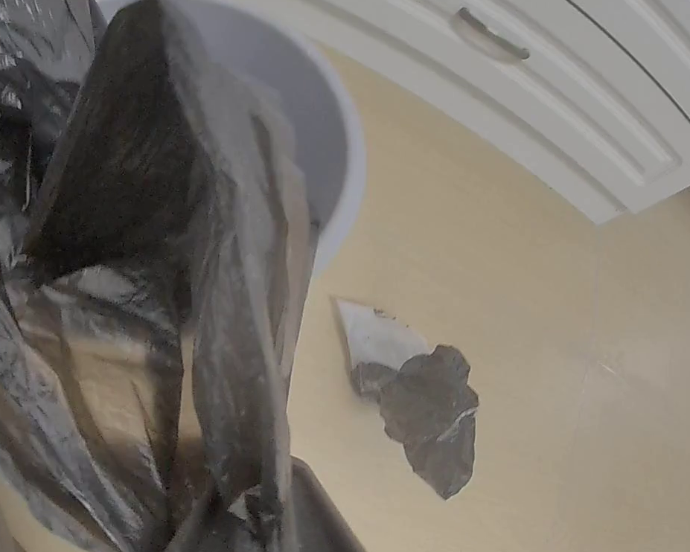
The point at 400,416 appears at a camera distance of 0.319m.
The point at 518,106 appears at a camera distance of 0.534m.
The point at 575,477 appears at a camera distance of 0.525m.
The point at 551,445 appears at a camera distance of 0.517m.
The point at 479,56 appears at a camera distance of 0.487m.
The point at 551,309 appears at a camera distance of 0.579m.
